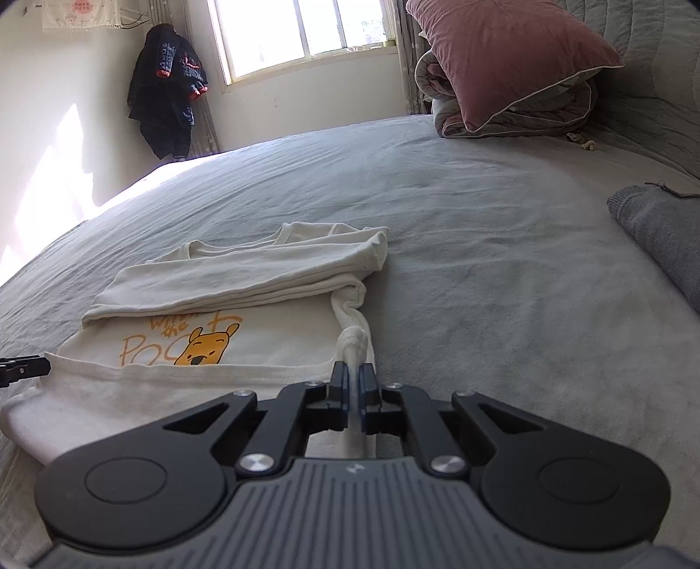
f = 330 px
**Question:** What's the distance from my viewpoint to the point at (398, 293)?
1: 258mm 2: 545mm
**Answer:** 1

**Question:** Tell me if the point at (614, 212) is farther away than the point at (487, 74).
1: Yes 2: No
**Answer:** 2

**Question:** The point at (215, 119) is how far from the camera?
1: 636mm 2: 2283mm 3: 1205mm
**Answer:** 2

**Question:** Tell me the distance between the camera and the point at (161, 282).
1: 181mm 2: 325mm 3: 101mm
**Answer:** 2

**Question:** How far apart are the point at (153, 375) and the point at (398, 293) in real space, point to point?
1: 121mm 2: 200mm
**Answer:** 2

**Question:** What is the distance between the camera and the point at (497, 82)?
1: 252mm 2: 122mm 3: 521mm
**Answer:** 3

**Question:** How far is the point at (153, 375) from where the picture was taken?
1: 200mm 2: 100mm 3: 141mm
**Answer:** 1

